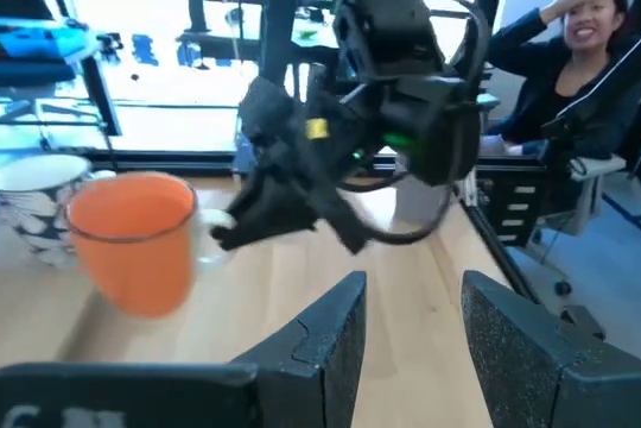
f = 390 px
would 10 cm of forward travel leave the gripper short of the flowered mug @ x=37, y=182
[1] No
[2] Yes
2
Should the hand be moved left or right to match up with the flowered mug @ x=37, y=182?
[1] left
[2] right
1
